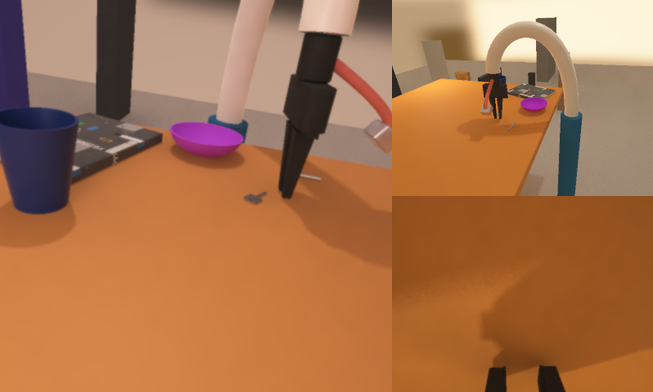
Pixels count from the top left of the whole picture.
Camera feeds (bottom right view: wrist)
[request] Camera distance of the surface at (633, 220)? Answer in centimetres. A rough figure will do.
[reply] 9 cm
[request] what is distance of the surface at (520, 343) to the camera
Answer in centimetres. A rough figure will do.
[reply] 12 cm
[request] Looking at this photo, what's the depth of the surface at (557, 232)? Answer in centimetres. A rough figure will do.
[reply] 10 cm
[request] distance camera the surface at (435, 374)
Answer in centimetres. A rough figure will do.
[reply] 13 cm
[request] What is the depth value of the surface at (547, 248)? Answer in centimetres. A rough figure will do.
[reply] 10 cm
